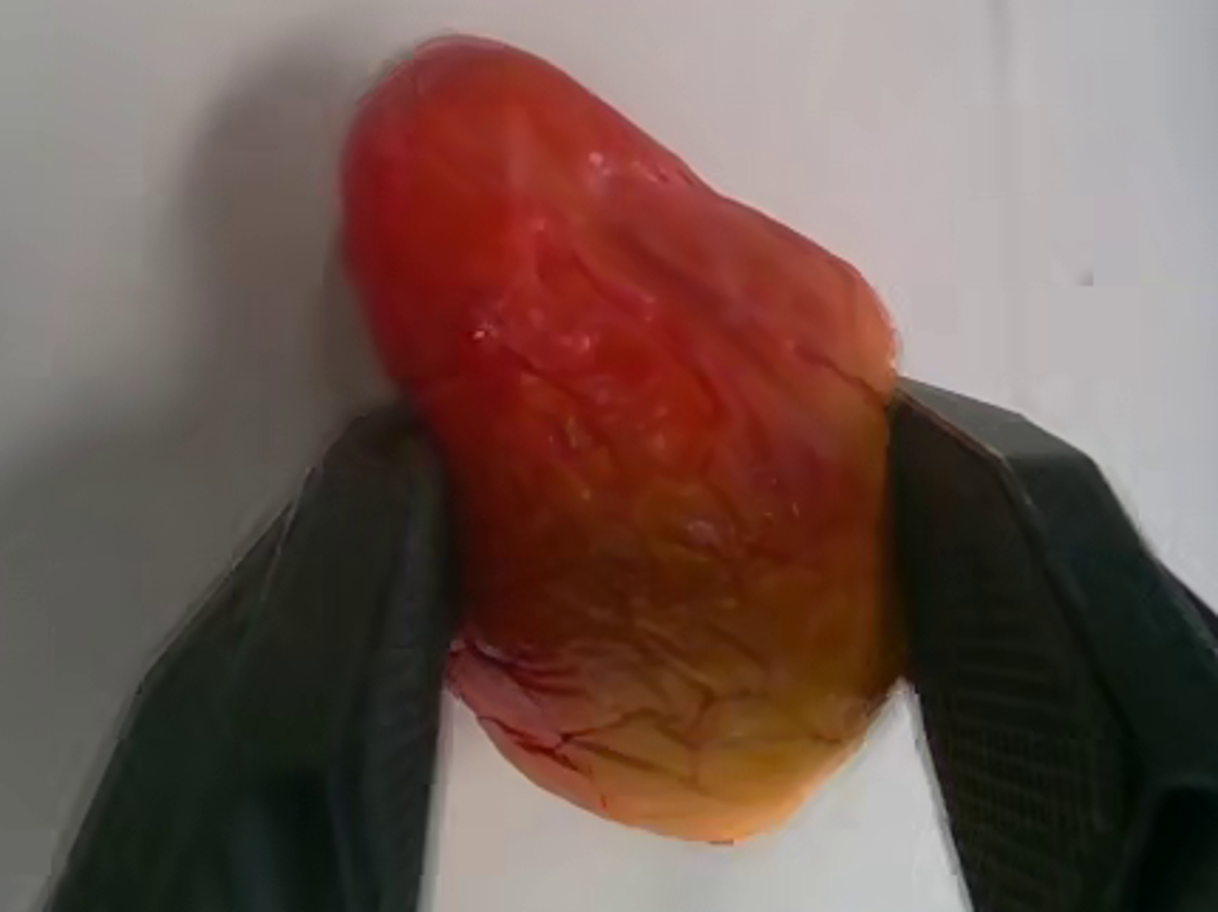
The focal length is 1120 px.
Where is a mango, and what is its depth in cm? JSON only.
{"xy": [638, 457], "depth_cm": 8.0}
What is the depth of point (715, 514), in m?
0.080
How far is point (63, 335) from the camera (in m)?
0.079
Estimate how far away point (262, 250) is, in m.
0.089
